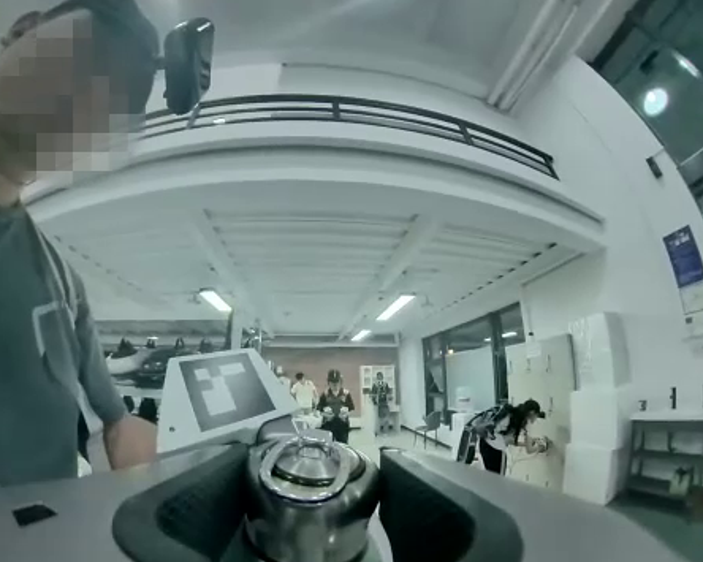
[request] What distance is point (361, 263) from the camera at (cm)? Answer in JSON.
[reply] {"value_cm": 306.3}
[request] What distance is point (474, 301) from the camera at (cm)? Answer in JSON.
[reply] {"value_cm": 434.4}
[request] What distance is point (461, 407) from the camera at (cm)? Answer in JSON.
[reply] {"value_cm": 385.2}
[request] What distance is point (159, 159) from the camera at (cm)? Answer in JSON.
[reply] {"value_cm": 145.0}
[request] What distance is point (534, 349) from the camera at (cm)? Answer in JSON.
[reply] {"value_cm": 246.2}
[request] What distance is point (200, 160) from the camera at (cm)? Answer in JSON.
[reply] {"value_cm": 151.0}
